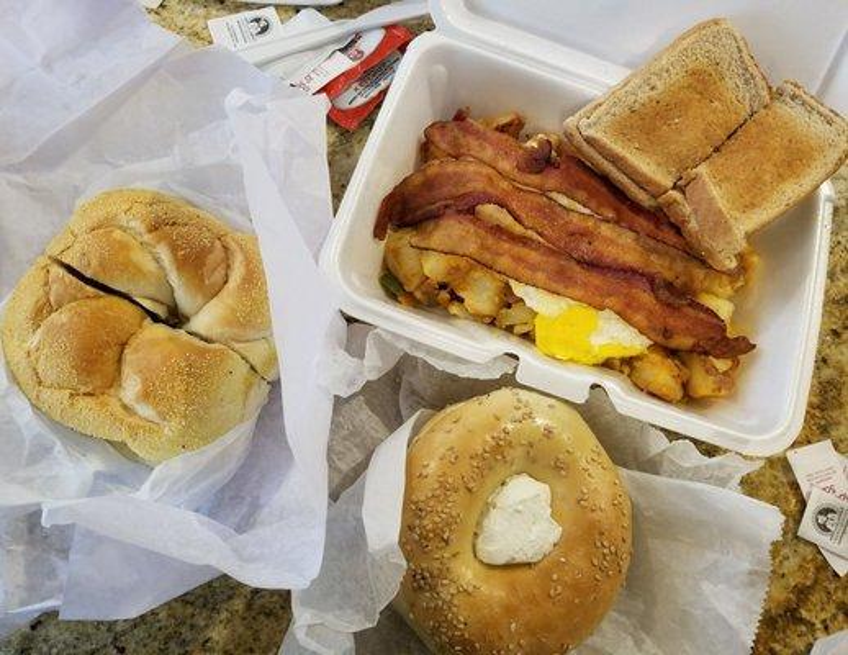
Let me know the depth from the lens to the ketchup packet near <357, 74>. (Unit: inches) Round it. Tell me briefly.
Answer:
30 inches or so.
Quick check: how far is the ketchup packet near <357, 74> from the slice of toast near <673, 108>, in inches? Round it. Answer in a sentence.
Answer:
I get 7 inches.
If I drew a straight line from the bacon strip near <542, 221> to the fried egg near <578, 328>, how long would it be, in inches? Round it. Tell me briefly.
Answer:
Around 2 inches, point to point.
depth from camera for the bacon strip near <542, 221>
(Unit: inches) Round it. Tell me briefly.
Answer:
Close to 27 inches.
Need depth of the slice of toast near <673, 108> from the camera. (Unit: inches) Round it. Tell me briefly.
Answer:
Estimated at 27 inches.
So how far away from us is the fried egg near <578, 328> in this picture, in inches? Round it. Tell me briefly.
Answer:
Approximately 27 inches.
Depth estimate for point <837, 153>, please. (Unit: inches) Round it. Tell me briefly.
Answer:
Estimated at 27 inches.
